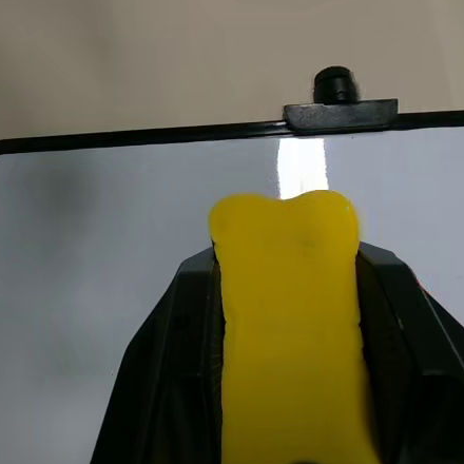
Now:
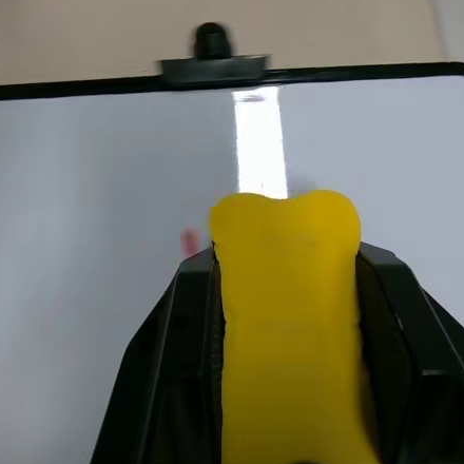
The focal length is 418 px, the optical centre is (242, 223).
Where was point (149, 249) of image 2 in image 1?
hidden
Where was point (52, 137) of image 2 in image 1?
[171, 186]
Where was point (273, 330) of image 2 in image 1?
moved
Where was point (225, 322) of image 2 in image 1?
on the gripper
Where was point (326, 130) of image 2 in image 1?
[448, 183]
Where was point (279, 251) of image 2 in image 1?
moved
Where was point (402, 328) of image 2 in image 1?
on the gripper
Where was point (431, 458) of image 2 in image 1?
on the gripper
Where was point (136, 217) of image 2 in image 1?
hidden
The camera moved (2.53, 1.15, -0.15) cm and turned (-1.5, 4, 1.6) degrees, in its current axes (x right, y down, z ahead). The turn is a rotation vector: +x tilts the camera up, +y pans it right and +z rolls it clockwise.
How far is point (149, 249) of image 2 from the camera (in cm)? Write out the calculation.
Match in image 1: hidden, so can't triangulate
Estimated depth ≈ 11.1 cm
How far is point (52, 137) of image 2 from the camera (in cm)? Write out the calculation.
Match in image 1: (171, 186)
Lens distortion: small
With the camera's turn undone = (171, 186) rotated by (1.5, -4, -1.6) degrees = (139, 177)
Shift in x = 139 − 52 = 87 px
Pixels from centre = 139 − 242 = -103 px
Depth = (focal length × move right − pixels from centre × move ahead) ÷ shift = (418 × 2.53 − (-103) × (-0.15)) ÷ 87 = (1057.54 − 15.45) ÷ 87 = 1042.09 ÷ 87 = 12.0 cm
